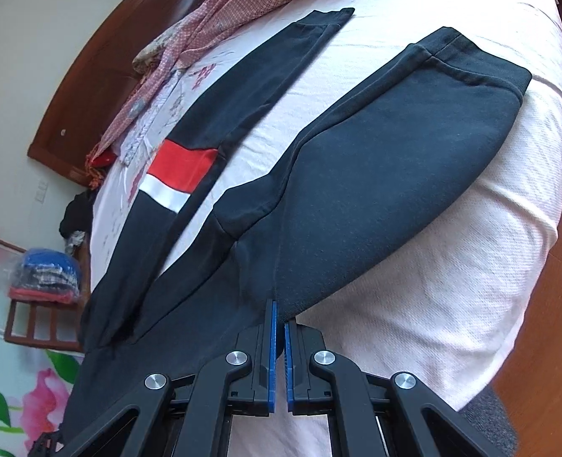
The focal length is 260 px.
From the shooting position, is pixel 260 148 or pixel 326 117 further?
pixel 260 148

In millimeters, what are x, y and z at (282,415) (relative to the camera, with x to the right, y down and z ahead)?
(1, 149, 170)

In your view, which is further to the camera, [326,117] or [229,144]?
[229,144]

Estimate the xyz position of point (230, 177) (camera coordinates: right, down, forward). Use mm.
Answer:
(-63, -64, 317)

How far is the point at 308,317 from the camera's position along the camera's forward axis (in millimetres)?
191

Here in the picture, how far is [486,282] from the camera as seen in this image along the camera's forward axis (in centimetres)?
12.0

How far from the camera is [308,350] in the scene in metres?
0.083

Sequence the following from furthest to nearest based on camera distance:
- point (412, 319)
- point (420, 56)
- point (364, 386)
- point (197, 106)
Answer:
1. point (197, 106)
2. point (420, 56)
3. point (412, 319)
4. point (364, 386)

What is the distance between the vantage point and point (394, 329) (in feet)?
0.487

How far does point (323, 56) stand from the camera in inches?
11.60

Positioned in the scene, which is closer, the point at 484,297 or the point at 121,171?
the point at 484,297

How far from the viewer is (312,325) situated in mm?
186

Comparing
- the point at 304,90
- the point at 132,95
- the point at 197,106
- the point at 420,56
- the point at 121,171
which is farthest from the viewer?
the point at 132,95

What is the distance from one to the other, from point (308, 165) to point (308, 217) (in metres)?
0.050

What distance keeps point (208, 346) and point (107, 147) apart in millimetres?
1395

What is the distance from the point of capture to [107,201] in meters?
0.900

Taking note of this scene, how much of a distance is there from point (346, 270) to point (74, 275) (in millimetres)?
1498

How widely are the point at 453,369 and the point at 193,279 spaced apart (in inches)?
9.88

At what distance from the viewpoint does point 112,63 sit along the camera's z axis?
4.123 feet

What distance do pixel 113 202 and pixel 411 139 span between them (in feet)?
3.119

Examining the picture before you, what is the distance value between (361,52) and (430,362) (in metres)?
0.320

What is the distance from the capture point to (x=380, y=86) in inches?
7.90

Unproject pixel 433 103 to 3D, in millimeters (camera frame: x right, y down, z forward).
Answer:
(125, -105, 170)
